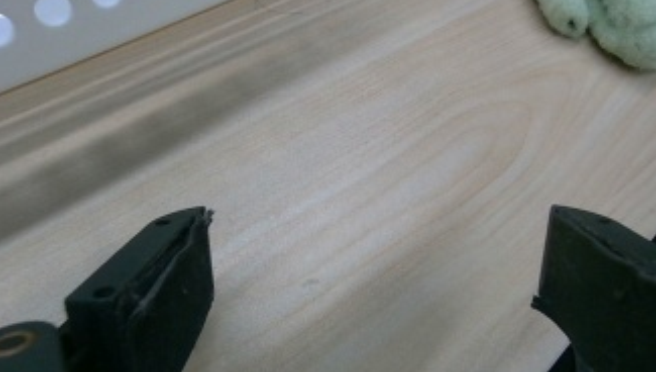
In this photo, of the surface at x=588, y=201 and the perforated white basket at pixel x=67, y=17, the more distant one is the surface at x=588, y=201.
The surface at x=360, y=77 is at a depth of 16 cm.
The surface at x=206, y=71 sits 15 cm from the camera.
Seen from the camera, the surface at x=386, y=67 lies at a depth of 16 cm.
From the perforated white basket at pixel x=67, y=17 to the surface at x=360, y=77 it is 9 cm.
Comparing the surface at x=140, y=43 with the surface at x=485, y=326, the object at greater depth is the surface at x=140, y=43.
